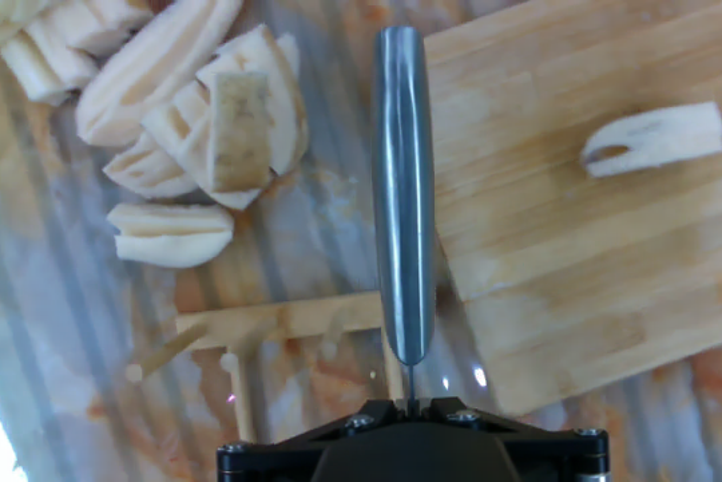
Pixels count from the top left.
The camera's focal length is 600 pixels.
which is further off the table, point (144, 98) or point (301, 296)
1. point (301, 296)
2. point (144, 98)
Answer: 2. point (144, 98)
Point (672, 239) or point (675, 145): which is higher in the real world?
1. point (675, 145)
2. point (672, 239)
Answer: 1. point (675, 145)
